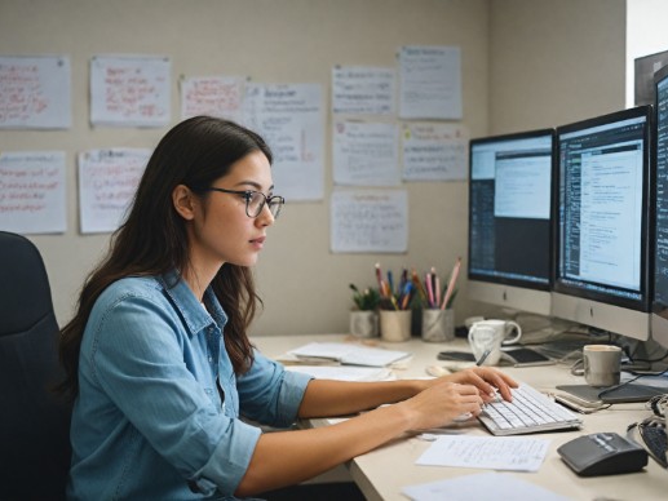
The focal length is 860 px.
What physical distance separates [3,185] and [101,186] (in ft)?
1.06

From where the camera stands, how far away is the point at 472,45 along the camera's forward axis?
3030 mm

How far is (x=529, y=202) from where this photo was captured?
2.24 metres

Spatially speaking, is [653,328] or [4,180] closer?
[653,328]

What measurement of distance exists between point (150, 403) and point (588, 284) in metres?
1.10

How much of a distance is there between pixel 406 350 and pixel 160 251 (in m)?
1.12

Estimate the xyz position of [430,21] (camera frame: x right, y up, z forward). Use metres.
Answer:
(0.34, 0.80, 3.00)

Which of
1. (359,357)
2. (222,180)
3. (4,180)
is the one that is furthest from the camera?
(4,180)

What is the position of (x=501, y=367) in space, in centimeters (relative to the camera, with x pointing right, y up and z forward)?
(41, -29, 211)

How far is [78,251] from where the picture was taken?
2921 mm

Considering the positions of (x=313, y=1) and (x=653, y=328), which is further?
(x=313, y=1)

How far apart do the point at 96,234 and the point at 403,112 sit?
114cm

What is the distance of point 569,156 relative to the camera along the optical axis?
80.5 inches

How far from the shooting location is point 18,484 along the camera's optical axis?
141cm

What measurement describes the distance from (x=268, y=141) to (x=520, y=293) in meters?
1.07

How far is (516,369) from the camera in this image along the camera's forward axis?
2.06 m

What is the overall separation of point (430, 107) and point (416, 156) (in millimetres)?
179

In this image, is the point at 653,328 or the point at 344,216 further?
the point at 344,216

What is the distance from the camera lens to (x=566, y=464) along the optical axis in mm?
1256

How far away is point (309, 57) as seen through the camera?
9.65 feet

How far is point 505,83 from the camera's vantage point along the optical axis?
293 cm

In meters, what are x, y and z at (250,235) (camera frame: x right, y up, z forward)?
(-0.15, 0.03, 1.55)

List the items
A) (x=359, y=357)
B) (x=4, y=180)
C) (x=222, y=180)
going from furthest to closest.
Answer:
(x=4, y=180) → (x=359, y=357) → (x=222, y=180)
